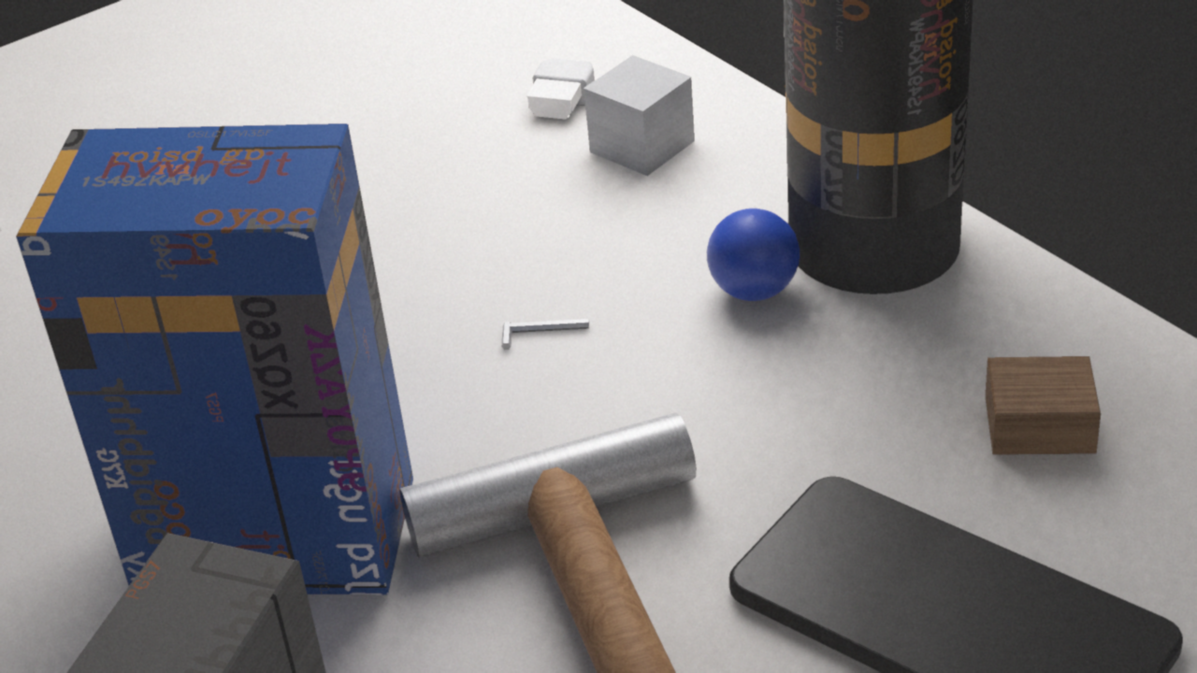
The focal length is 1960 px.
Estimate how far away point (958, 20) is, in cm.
77.5
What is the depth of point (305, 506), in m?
0.699
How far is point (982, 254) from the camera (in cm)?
86.0
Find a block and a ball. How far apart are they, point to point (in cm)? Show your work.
Block: pixel (1042, 405), depth ~ 74.8 cm
Ball: pixel (753, 254), depth ~ 82.0 cm
Offset in the image plane ~ 12.1 cm
Depth offset = 82.0 - 74.8 = 7.2 cm
Distance = sqrt(offset in the image plane**2 + depth offset**2) = sqrt(12.1**2 + 7.2**2) = 14.1 cm
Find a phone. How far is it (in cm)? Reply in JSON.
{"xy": [935, 594], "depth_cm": 69.4}
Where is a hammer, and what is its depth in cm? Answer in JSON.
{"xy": [567, 524], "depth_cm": 71.2}
